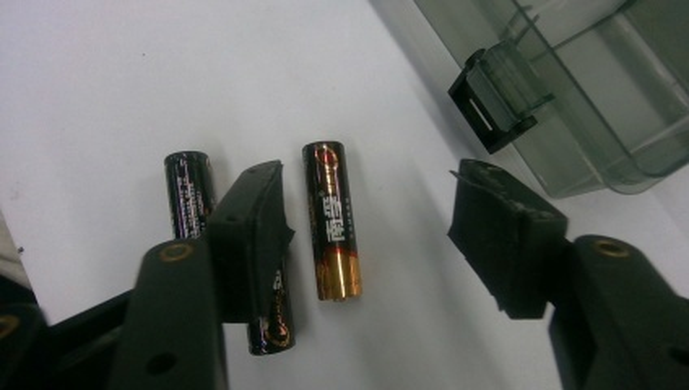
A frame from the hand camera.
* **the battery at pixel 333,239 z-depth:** 11 centimetres
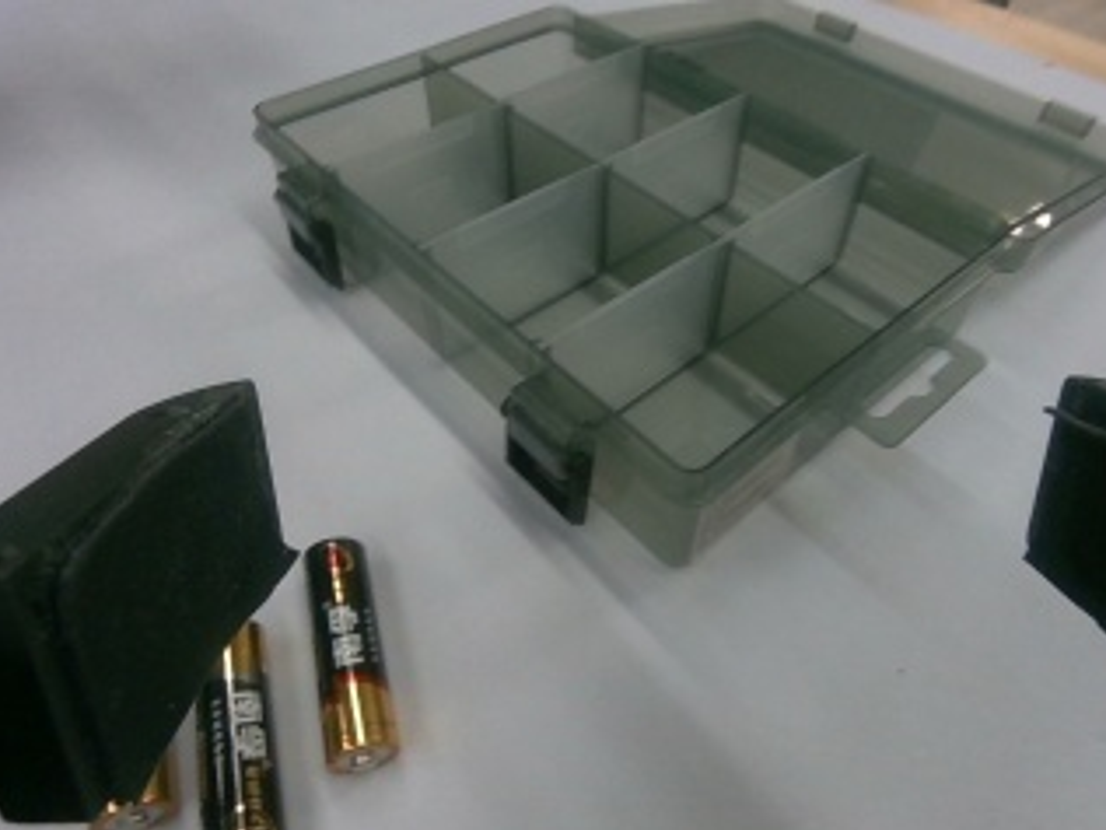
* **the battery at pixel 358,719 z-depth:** 15 centimetres
